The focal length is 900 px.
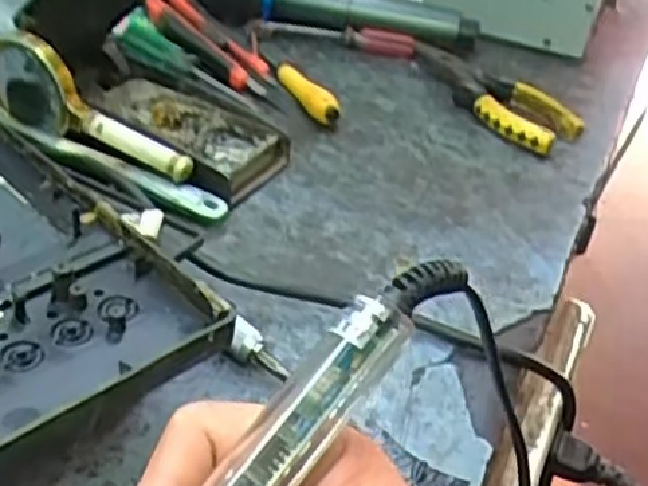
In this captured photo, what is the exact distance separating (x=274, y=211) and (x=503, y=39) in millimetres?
430

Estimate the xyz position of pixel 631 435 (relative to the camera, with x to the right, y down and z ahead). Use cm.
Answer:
(52.4, 32.8, 153.3)

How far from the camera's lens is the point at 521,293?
1.569 ft

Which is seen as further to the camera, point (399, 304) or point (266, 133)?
point (266, 133)

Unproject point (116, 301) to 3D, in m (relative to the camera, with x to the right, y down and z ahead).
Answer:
(-0.083, 0.023, 0.358)

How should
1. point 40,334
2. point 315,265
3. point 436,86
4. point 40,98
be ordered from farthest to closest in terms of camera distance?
1. point 436,86
2. point 40,98
3. point 315,265
4. point 40,334

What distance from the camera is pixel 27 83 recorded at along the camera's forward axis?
527 millimetres

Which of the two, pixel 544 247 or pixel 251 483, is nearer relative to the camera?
pixel 251 483

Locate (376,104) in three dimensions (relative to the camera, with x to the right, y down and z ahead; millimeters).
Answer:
(38, -102, 659)

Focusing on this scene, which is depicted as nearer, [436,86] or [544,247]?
[544,247]

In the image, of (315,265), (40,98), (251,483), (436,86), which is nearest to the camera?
(251,483)

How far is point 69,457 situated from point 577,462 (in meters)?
0.242

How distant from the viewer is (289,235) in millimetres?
499

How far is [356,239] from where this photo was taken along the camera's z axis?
50.3 centimetres

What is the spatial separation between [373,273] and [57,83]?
0.213 meters

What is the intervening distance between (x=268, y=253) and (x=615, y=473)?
0.685ft

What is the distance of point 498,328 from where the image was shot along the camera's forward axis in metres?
0.460

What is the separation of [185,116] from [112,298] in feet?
0.793

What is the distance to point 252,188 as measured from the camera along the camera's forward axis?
1.752 ft

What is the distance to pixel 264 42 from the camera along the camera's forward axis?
0.709 m

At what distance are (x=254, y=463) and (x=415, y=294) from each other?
67mm

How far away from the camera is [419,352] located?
1.402 ft

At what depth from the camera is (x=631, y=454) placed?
58.93 inches
